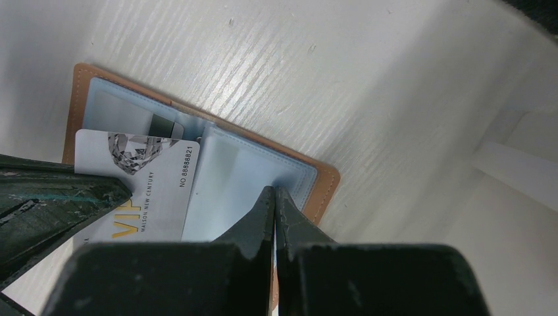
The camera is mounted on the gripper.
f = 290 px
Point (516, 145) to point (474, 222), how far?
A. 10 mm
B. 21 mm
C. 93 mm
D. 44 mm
D
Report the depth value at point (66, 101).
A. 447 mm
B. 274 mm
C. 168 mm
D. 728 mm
C
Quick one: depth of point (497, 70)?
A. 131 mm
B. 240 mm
A
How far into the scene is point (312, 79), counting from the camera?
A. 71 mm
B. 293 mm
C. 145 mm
C
